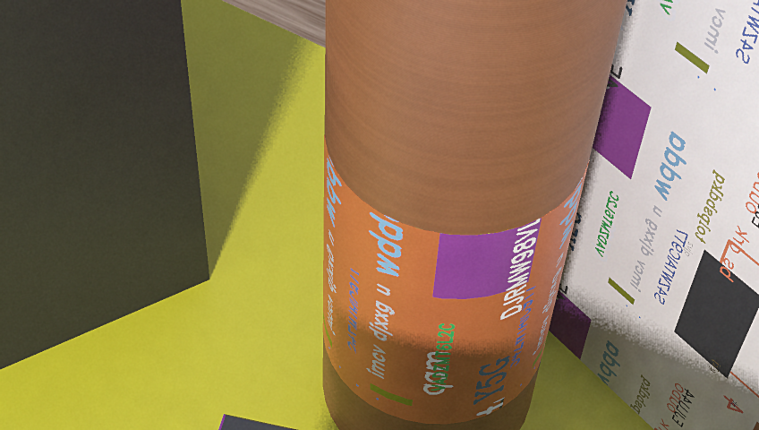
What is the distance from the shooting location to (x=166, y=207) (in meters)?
0.539

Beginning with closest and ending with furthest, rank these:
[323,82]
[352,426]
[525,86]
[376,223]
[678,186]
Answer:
[525,86] < [376,223] < [678,186] < [352,426] < [323,82]

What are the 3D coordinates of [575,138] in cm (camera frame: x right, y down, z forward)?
(5.9, -2.3, 39.9)

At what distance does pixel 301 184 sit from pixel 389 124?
0.804ft

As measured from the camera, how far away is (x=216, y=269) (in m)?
0.594

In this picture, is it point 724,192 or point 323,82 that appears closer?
point 724,192

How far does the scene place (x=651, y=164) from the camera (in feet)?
1.523

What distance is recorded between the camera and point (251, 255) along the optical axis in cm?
59.9

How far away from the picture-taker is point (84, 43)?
45.4 cm

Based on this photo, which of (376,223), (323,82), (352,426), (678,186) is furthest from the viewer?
(323,82)

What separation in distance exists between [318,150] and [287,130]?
19mm

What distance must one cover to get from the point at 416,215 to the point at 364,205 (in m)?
0.020

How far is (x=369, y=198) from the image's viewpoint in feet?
1.369

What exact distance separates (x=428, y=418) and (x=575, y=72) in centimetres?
17.7

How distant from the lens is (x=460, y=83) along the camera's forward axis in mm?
363

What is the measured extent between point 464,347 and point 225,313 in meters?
0.151

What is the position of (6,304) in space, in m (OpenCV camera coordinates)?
(-0.148, 0.035, 0.529)

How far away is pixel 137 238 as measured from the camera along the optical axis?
1.782 feet

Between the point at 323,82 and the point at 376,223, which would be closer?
the point at 376,223

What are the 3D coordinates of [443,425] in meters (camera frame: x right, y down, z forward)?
(0.024, 0.080, 0.504)

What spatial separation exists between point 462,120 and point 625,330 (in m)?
0.188

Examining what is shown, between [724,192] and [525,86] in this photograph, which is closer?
[525,86]

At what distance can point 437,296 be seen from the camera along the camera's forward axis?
43.9 centimetres
